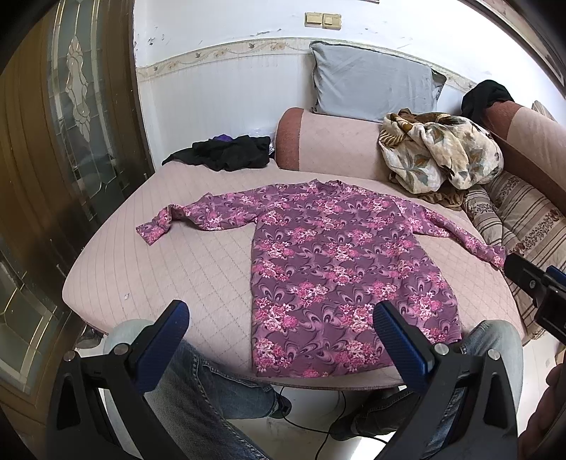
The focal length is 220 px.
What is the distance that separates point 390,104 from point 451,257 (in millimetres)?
695

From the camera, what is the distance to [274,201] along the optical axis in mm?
616

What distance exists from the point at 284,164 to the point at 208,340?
28.74 inches

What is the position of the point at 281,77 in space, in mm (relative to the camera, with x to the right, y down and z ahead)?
(2, -775, 837)

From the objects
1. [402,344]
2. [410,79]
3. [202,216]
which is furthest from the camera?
[410,79]

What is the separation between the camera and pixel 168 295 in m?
0.373

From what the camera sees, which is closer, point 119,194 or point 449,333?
point 449,333

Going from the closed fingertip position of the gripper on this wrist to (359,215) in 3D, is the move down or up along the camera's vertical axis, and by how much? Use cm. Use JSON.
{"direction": "up", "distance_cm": 9.8}

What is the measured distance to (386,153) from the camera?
712mm

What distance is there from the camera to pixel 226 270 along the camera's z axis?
1.410 ft

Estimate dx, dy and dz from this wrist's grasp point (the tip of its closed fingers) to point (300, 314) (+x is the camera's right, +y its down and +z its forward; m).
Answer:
(0.033, 0.095, 0.223)

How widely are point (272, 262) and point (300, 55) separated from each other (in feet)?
3.162

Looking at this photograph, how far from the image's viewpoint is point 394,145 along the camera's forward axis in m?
0.710

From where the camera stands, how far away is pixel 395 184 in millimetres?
769

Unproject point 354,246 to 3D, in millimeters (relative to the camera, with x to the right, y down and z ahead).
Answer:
(173, 20, 490)

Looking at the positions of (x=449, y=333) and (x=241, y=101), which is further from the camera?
(x=241, y=101)

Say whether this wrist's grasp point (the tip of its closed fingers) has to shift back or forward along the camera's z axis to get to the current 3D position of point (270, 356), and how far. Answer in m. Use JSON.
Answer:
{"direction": "forward", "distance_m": 0.165}

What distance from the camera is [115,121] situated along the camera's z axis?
0.790 meters

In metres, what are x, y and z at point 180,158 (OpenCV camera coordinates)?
(-0.463, -0.369, 0.878)

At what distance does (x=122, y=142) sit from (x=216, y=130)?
1.852 ft

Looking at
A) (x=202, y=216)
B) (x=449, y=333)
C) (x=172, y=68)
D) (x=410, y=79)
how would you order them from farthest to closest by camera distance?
(x=172, y=68) → (x=410, y=79) → (x=202, y=216) → (x=449, y=333)

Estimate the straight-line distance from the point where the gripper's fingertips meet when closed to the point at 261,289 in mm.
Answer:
260

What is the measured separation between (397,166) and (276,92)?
668mm

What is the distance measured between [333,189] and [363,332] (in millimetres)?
476

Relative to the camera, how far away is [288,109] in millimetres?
943

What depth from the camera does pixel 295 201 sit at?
2.062 feet

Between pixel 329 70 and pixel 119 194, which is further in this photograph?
pixel 119 194
